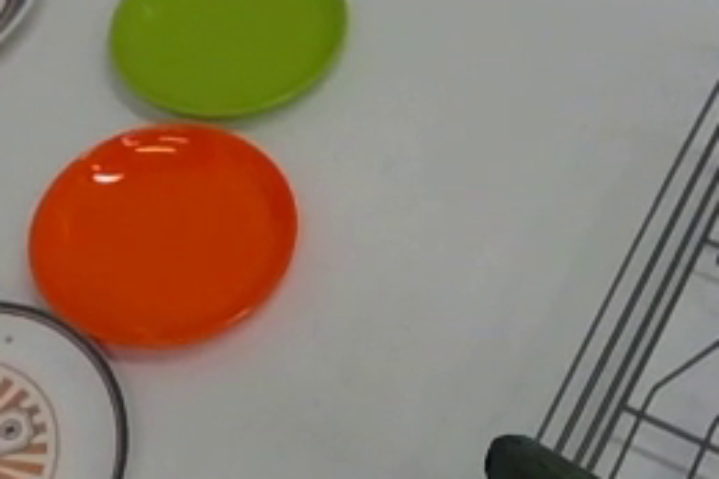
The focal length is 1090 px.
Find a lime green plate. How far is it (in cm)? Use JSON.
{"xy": [230, 28], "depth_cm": 69.3}
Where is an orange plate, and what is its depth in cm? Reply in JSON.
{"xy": [161, 235], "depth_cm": 61.5}
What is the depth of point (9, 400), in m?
0.579
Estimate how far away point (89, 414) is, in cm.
56.9
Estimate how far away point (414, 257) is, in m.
0.593
